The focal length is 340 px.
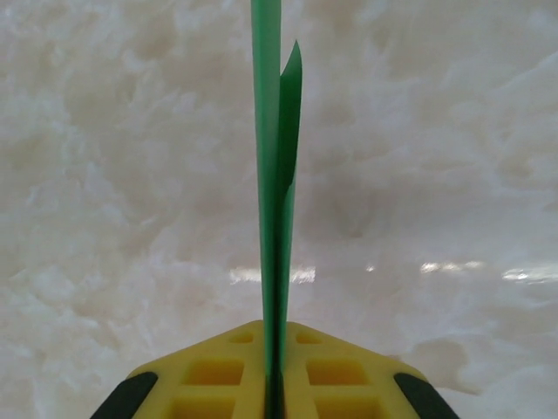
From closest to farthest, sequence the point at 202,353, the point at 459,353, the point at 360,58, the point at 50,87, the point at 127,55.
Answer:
the point at 202,353 → the point at 459,353 → the point at 360,58 → the point at 127,55 → the point at 50,87

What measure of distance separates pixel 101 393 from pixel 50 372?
0.163 ft

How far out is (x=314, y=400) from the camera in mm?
58

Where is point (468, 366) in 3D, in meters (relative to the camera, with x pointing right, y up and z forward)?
(0.097, -0.076, 0.168)

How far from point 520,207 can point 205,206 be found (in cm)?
17.5

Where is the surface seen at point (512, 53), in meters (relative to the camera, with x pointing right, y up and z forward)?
(0.123, 0.082, 0.175)

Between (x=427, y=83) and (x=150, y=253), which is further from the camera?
(x=150, y=253)

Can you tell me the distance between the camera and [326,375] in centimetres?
7.3

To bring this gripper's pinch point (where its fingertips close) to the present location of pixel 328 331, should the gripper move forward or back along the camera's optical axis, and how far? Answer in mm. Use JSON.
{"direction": "forward", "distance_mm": 98}

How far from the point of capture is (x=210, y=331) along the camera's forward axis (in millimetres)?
214

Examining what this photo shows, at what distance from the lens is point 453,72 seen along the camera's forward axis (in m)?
0.183

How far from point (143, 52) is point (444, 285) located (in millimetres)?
252

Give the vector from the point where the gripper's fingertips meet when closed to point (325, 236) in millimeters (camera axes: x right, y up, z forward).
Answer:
(29, 21, 103)

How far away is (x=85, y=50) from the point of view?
10.62 inches

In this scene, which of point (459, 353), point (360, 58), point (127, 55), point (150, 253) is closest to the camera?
point (459, 353)

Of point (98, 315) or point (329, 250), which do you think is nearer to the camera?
point (329, 250)

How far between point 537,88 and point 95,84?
28.8cm

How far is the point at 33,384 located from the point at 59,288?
7.5 cm

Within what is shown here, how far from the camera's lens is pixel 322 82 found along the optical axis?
0.205 meters

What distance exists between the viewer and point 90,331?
0.244 metres

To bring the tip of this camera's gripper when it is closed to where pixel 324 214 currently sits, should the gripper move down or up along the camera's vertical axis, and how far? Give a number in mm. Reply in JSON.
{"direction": "up", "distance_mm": 33}

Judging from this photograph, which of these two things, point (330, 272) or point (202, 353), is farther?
point (330, 272)

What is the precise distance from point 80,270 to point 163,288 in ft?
0.243

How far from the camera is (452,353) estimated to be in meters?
0.171

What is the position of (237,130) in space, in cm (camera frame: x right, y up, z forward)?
(-2.3, 5.2, 22.0)

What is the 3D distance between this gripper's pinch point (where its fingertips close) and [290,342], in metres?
0.018

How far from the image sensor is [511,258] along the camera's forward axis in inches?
6.56
